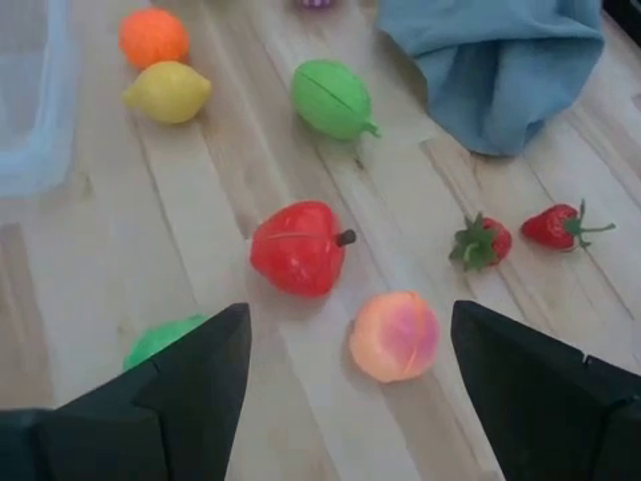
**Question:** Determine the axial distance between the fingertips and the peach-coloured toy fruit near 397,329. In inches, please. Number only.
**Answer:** 4.6

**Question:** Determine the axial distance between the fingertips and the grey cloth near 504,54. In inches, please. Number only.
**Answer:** 10.3

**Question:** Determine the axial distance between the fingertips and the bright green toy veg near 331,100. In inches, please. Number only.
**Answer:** 9.0

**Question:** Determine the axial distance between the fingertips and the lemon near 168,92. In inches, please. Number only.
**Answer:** 9.1

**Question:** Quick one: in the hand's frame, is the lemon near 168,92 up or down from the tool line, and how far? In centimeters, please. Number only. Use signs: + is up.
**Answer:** +4.8

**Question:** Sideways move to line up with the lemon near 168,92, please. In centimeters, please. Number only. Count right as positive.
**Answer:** -11.2

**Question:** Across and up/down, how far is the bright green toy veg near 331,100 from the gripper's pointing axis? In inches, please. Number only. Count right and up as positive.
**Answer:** [+0.1, +1.7]

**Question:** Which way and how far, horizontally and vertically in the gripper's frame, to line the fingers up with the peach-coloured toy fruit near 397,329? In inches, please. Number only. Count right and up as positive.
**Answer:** [+1.5, -3.0]

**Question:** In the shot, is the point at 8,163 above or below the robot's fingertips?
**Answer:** above

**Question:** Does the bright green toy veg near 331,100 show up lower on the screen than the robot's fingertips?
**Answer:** no

